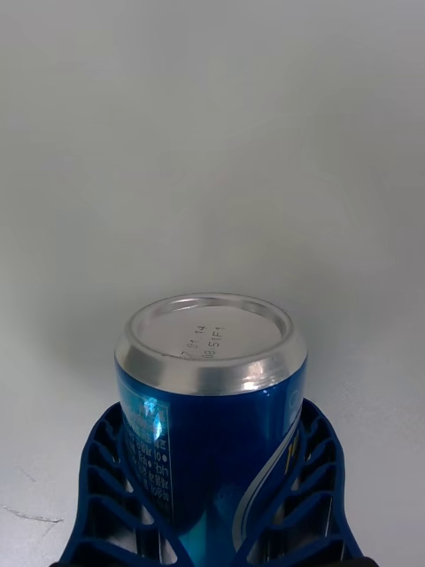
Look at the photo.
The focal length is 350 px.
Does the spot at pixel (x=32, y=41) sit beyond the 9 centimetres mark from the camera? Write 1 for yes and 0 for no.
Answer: 1
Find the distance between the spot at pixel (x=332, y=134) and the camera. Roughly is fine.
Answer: Roughly 11 centimetres.
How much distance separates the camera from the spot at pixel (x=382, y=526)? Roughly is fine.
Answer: Roughly 15 centimetres.
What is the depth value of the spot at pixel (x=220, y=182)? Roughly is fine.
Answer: Roughly 12 centimetres.
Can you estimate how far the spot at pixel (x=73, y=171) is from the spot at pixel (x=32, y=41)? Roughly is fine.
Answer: Roughly 4 centimetres.
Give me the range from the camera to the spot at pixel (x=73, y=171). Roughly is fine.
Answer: Roughly 13 centimetres.
